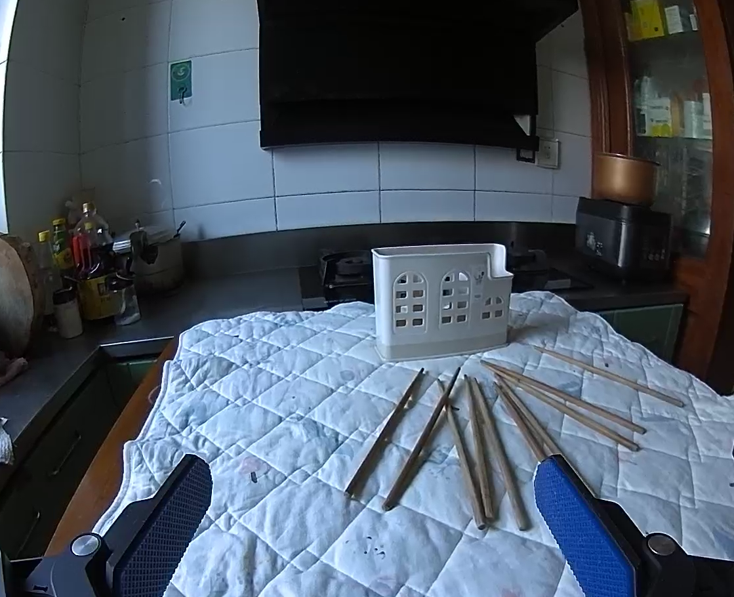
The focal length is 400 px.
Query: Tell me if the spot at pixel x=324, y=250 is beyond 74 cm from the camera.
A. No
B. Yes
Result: B. Yes
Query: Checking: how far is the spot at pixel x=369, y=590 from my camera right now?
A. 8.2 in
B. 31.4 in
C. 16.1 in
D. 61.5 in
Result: A. 8.2 in
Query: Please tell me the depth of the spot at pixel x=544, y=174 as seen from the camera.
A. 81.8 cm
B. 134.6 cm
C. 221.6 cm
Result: B. 134.6 cm
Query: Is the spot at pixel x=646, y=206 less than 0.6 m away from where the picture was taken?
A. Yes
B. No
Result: B. No
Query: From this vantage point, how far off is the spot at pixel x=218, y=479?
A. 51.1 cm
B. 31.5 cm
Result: B. 31.5 cm
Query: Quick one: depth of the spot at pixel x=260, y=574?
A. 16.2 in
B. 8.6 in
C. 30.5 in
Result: B. 8.6 in
